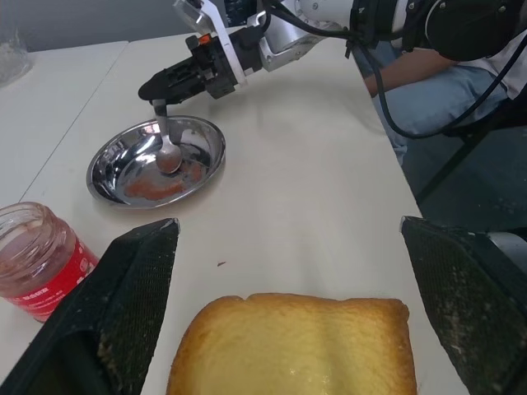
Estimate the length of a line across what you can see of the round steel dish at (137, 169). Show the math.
Real size ~ 13.8 cm
Opposite edges: (87, 186), (224, 140)
Size in pixels = sqrt((224 - 87)**2 + (186 - 140)**2) = 145 px
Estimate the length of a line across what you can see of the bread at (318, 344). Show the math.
Real size ~ 13.4 cm
Opposite edges: (180, 344), (409, 344)
Size in pixels = 409 - 180 = 229 px
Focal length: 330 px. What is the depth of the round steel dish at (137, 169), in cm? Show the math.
Distance from the camera = focal length * real size / size in pixels = 330 * 13.8 / 145 = 31.4 cm
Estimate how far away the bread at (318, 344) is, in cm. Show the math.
Distance from the camera = focal length * real size / size in pixels = 330 * 13.4 / 229 = 19.3 cm
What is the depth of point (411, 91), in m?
0.860
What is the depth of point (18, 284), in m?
0.194
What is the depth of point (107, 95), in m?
0.480
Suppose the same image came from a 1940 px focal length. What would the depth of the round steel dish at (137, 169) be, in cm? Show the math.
Distance from the camera = focal length * real size / size in pixels = 1940 * 13.8 / 145 = 184.6 cm
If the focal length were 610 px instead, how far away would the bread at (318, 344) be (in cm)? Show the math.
Distance from the camera = focal length * real size / size in pixels = 610 * 13.4 / 229 = 35.7 cm
